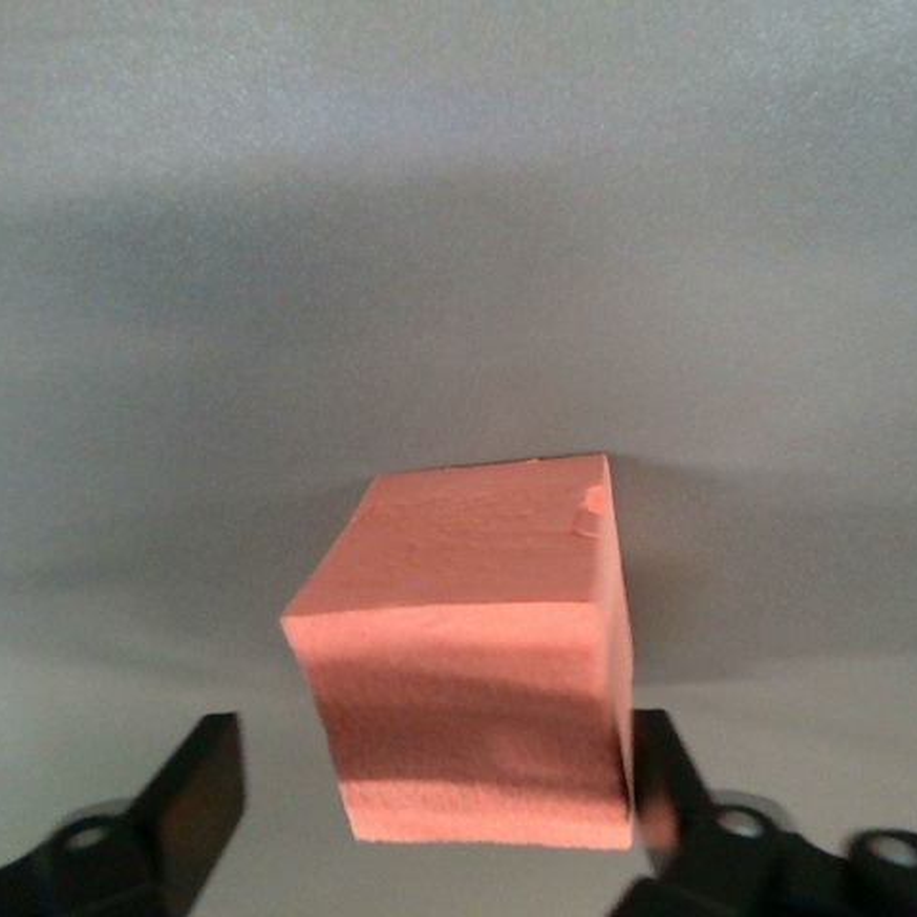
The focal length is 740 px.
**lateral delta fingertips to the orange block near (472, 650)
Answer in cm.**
right: 0.8 cm

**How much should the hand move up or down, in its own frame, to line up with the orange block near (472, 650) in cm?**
up: 3.0 cm

